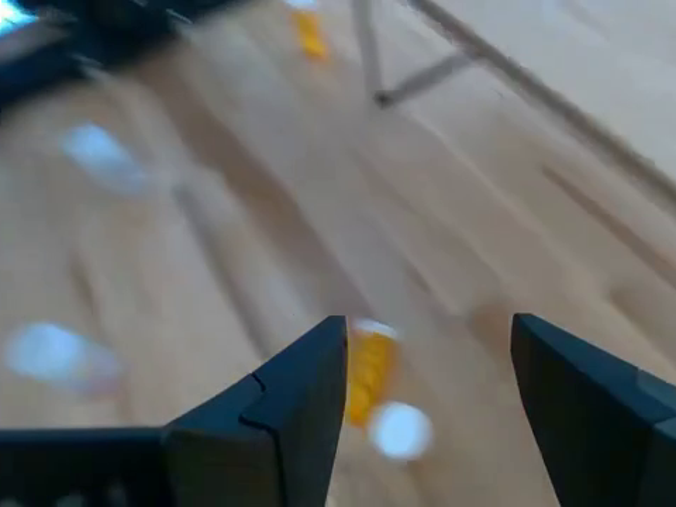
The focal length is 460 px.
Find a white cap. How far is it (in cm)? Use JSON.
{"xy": [402, 424], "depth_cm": 23.6}
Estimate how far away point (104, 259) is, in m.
0.38
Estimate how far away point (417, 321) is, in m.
0.33
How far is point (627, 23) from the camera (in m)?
0.24
